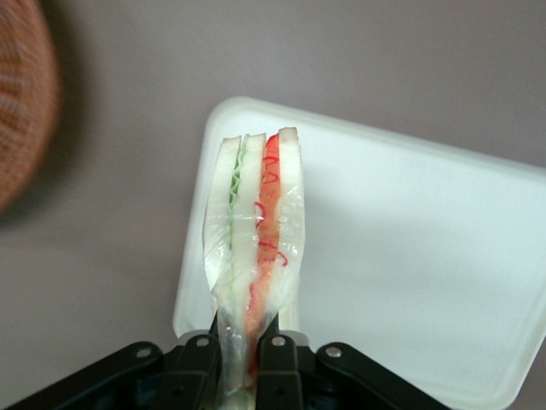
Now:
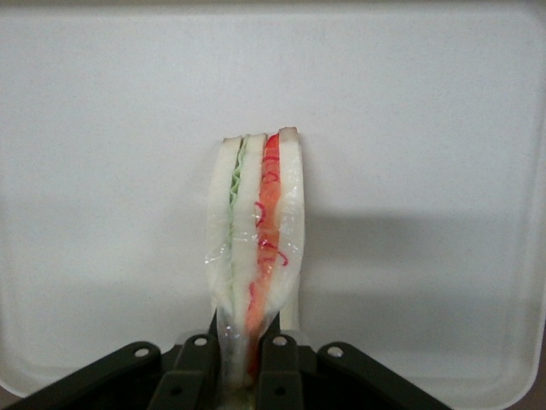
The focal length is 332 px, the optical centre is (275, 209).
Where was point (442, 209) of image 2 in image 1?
[489, 293]
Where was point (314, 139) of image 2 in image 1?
[426, 235]
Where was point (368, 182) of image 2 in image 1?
[450, 267]
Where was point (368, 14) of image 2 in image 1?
[482, 172]
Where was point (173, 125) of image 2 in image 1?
[342, 206]
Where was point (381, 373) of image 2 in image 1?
on the gripper
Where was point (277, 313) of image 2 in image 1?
moved
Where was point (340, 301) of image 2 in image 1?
[411, 333]
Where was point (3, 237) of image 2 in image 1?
hidden
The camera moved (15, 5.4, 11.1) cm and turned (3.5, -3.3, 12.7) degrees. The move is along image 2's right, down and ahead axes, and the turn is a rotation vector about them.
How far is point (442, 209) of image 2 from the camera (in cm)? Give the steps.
Match in image 1: (489, 293)
Lens distortion: small
Corrected for the turn = (489, 293) rotated by (-3.5, 3.3, -12.7) degrees = (537, 264)
Parallax in x = 537 − 442 = 95 px
Pixels from centre = 537 − 275 = 262 px
Depth = (focal length × move right − pixels from centre × move ahead) / parallax = (332 × 15 − 262 × 11.1) / 95 = (4980 − 2908.2) / 95 = 2071.8 / 95 = 21.8 cm
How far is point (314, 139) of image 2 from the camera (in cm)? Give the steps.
Match in image 1: (426, 235)
Lens distortion: small
Corrected for the turn = (426, 235) rotated by (-3.5, 3.3, -12.7) degrees = (455, 219)
Parallax in x = 455 − 314 = 141 px
Pixels from centre = 455 − 275 = 180 px
Depth = (focal length × move right − pixels from centre × move ahead) / parallax = (332 × 15 − 180 × 11.1) / 141 = (4980 − 1998) / 141 = 2982 / 141 = 21.1 cm
